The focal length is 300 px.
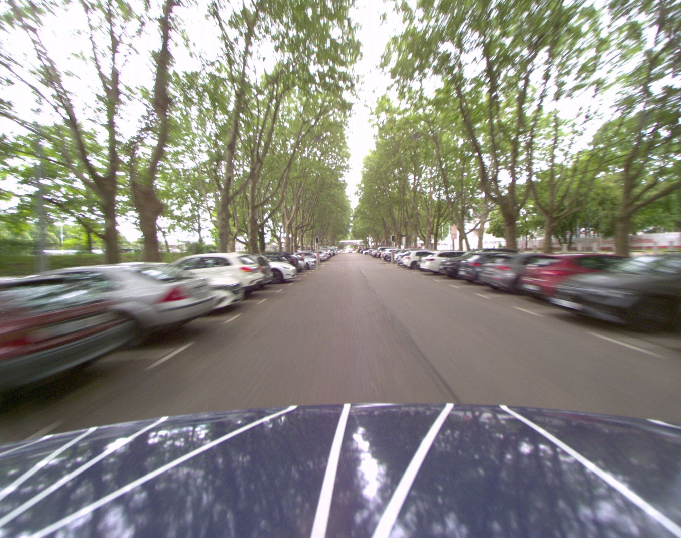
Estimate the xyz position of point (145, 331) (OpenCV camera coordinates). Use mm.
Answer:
(-3196, 1020, 5170)

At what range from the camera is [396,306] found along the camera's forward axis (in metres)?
8.80

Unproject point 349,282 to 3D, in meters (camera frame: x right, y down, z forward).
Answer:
(0.46, 0.65, 15.19)

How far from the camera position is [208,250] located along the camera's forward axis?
116ft

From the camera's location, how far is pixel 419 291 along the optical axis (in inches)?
463

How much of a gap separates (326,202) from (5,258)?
47680mm

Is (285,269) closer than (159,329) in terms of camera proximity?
No

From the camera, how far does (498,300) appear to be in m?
9.66

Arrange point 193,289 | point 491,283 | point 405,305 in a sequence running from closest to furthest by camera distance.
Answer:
point 193,289 → point 405,305 → point 491,283

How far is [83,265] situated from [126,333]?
73.8ft

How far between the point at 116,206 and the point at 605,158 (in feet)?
116

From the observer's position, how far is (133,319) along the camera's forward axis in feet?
16.9

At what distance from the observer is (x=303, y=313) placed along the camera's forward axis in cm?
832

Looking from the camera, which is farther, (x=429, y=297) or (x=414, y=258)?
(x=414, y=258)

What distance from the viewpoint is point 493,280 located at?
10.1 metres

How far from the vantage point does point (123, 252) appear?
2440 cm

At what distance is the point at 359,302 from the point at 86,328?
6.83 metres

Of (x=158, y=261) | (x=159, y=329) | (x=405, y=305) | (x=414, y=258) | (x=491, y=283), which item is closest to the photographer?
(x=159, y=329)

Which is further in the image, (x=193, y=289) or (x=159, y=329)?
(x=193, y=289)

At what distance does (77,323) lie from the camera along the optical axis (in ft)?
12.2

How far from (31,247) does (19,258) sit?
0.80 meters

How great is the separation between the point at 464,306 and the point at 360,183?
4877 centimetres

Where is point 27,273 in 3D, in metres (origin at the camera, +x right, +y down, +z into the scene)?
(-17.67, 0.20, 17.72)
